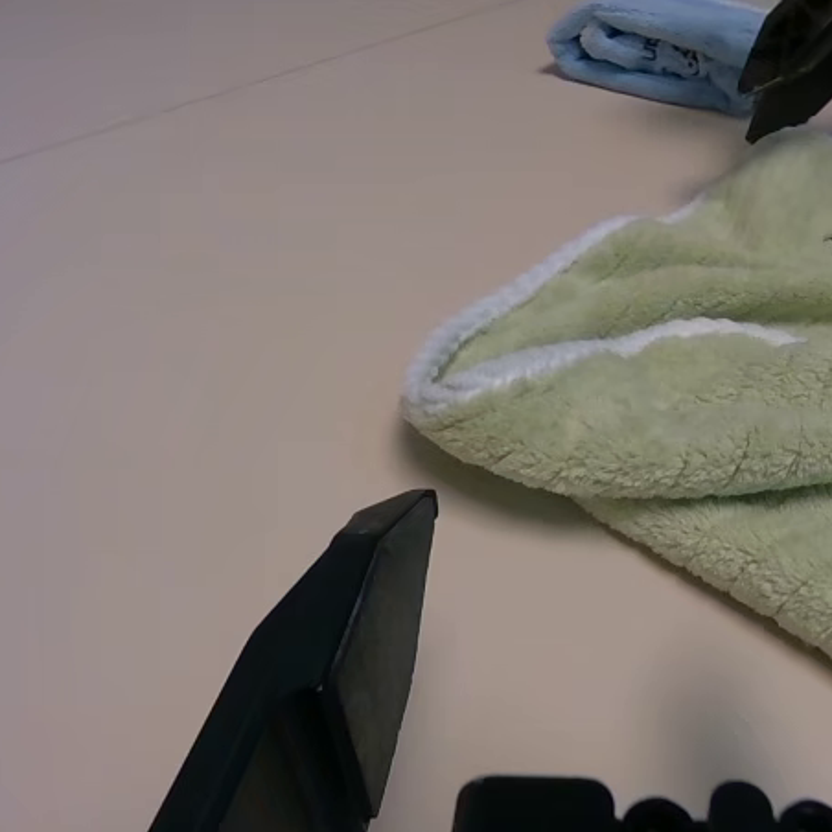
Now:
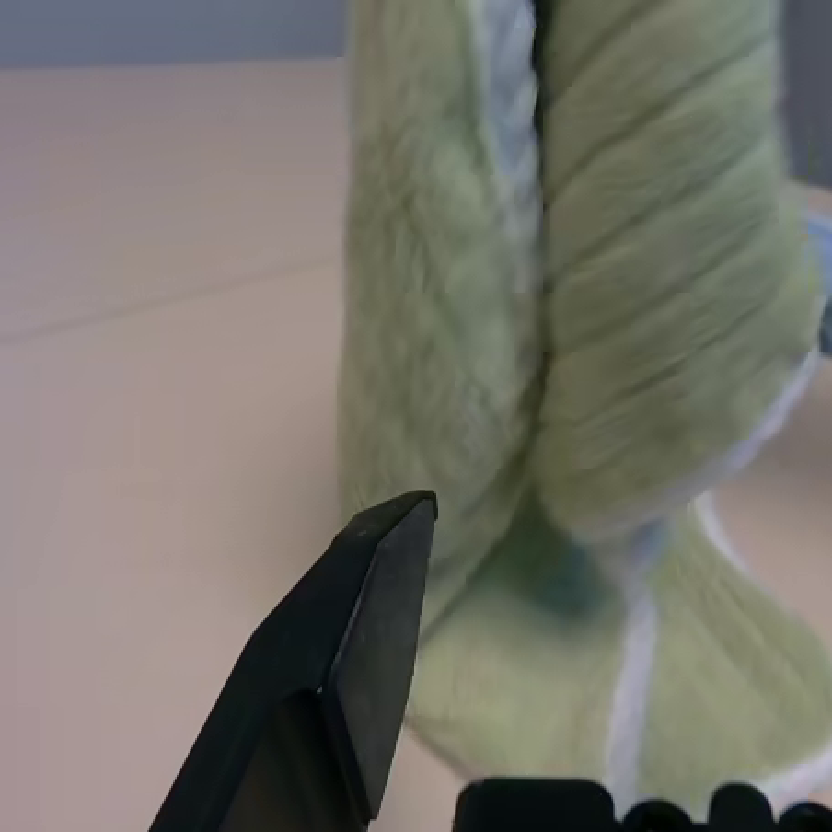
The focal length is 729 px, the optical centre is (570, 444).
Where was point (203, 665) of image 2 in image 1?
[183, 399]
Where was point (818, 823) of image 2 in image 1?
on the gripper
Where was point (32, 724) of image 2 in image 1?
[32, 459]
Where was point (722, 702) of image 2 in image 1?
[674, 366]
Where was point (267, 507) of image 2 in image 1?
[214, 274]
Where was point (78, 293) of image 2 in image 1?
out of view
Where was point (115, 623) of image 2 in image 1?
[88, 378]
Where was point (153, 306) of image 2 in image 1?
[47, 120]
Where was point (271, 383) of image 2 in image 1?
[192, 174]
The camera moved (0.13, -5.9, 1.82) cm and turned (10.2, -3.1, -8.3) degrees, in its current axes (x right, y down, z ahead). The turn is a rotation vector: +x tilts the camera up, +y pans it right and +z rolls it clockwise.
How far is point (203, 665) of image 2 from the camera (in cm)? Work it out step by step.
Match in image 1: (183, 399)
Lens distortion: small
Without the rotation = (183, 399) rotated by (-10.2, 3.1, 8.3) degrees = (234, 477)
Shift in y = 477 − 665 = -188 px
Pixels from centre = 477 − 444 = 33 px
Depth = (focal length × move down − pixels from centre × move ahead) / shift = (729 × (-5.9) − 33 × 1.82) / (-188) = (-4301.1 − 60.06) / (-188) = -4361.16 / (-188) = 23.2 cm
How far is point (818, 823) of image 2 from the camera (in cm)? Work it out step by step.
Match in image 1: it moves with the camera, so can't triangulate
Depth ≈ 5.8 cm
